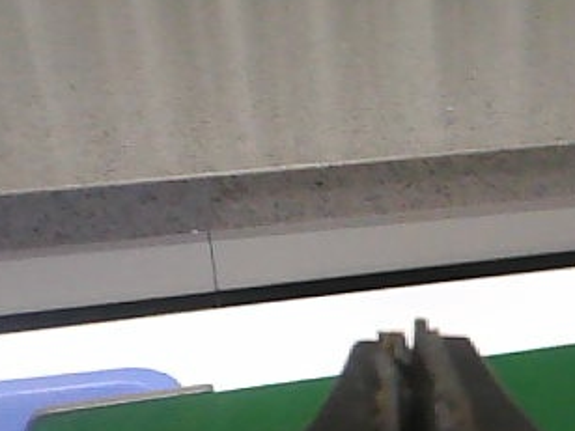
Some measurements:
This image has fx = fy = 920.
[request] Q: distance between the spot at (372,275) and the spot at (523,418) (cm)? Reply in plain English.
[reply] Just about 51.3cm.
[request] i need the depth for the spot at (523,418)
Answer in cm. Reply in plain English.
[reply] It's roughly 8.9cm from the lens.
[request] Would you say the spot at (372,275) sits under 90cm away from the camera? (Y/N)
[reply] Y.
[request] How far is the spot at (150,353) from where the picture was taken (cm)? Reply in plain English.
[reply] The camera is 55.4cm from the spot at (150,353).
